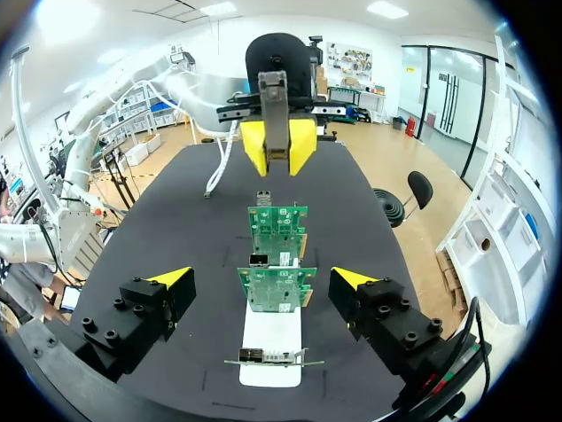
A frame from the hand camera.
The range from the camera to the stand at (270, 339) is 8.5 in.
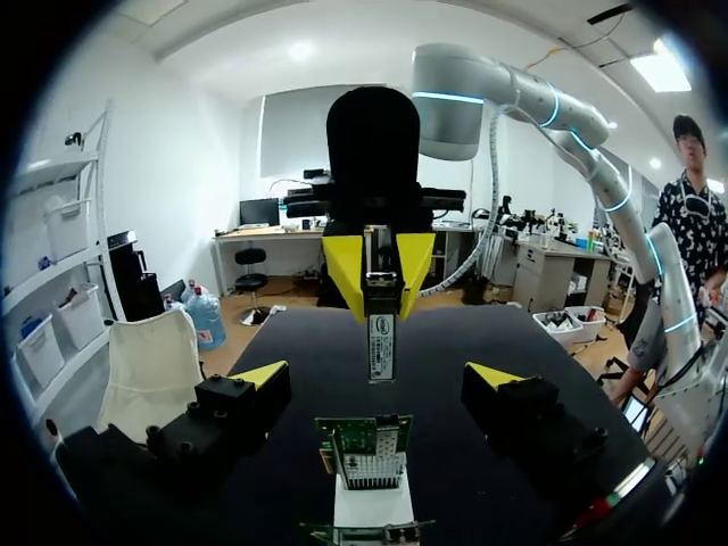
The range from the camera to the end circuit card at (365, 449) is 5.8 in.
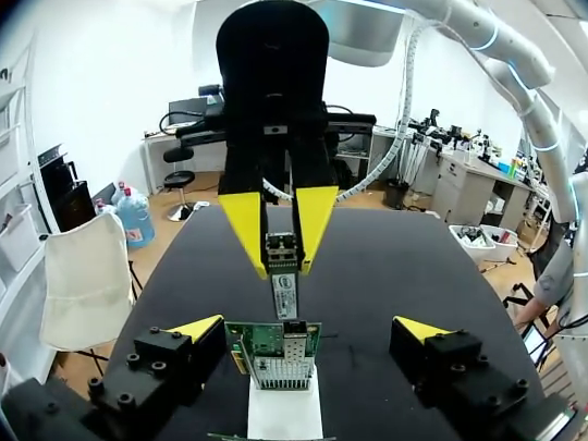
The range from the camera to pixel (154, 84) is 80.2 in.
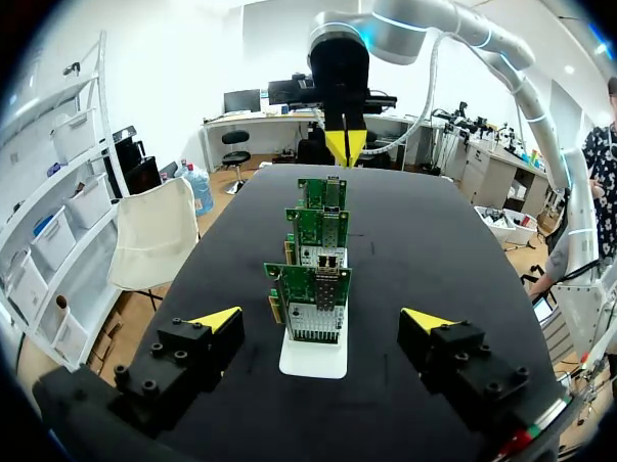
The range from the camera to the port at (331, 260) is 5.7 in.
